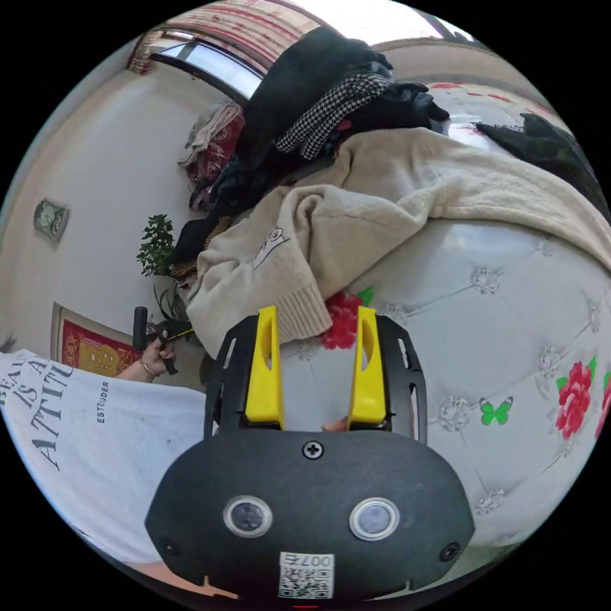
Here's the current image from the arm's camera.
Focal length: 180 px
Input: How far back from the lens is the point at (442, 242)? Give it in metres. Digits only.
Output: 0.233
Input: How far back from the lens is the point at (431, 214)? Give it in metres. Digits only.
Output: 0.236
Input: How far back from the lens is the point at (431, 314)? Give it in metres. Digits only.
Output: 0.215
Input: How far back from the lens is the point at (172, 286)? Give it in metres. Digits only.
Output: 1.584
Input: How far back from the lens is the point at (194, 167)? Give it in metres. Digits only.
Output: 1.330
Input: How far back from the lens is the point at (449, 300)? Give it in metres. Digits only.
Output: 0.205
